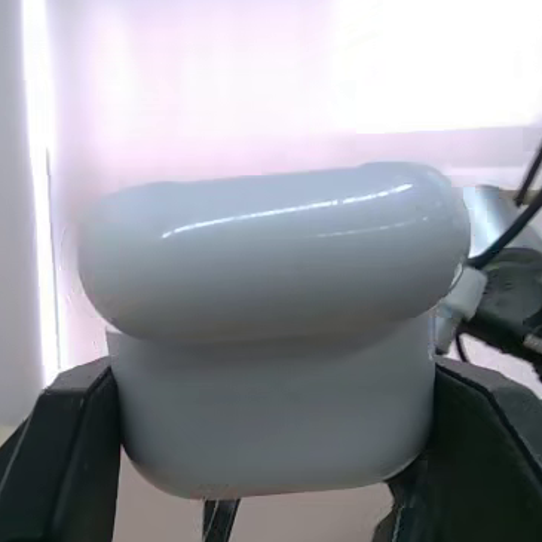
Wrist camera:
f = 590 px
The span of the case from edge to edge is 1.8 inches.
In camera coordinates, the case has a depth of 3.3 inches.
